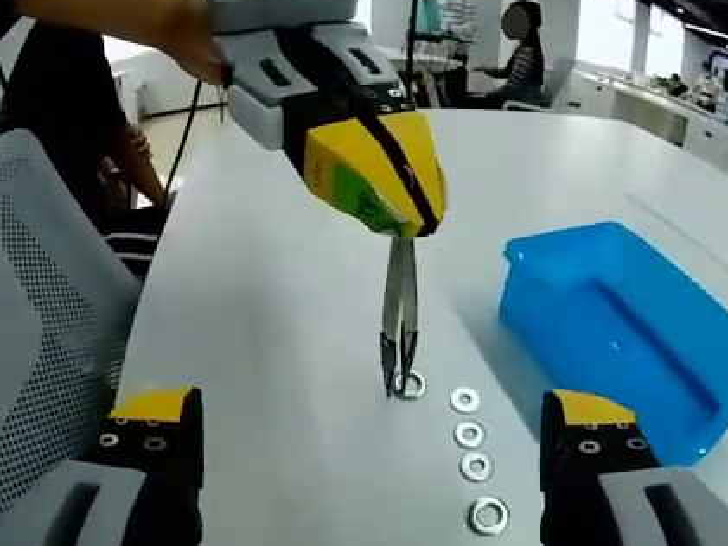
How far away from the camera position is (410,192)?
0.121m

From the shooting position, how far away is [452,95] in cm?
221.8

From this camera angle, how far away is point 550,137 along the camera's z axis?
23.66 inches

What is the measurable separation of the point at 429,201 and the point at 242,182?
333 millimetres

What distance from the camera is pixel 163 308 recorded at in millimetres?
228

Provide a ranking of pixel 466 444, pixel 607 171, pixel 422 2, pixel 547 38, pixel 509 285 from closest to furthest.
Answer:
pixel 466 444 < pixel 509 285 < pixel 607 171 < pixel 422 2 < pixel 547 38

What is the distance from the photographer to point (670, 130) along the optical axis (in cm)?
214.0

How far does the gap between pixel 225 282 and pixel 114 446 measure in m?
0.195

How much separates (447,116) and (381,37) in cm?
388.9

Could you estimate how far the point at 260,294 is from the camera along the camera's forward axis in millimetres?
247

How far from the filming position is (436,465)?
15.2 centimetres

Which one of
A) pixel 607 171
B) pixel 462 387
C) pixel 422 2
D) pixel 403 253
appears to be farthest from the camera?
pixel 422 2

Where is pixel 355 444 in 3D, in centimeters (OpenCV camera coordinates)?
(-0.5, 8.3, 16.2)

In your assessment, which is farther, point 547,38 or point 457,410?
point 547,38

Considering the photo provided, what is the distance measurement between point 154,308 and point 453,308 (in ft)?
0.680

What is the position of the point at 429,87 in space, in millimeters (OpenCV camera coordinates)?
(418, -1179, 2084)

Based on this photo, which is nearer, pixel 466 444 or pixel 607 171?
pixel 466 444

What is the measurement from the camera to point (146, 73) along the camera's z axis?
326.6 cm

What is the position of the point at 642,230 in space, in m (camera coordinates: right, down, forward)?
(0.318, -0.039, 0.327)

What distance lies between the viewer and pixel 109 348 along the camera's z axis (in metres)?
0.209

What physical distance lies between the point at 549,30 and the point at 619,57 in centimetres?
188.6

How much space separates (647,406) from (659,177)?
588 mm

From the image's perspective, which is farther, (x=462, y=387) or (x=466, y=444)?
(x=462, y=387)
